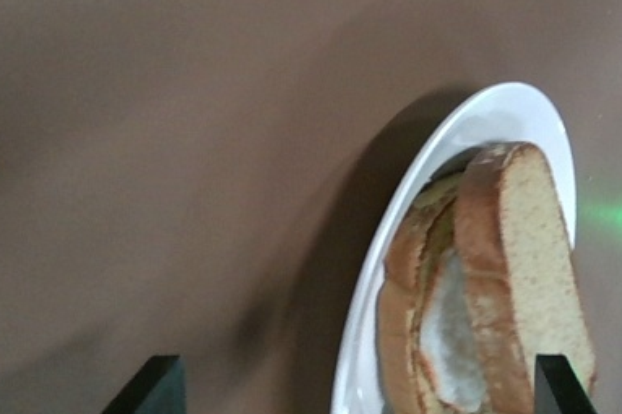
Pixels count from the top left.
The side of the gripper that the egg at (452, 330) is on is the right.
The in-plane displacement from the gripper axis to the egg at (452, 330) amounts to 1.3 inches to the right and 1.1 inches down.
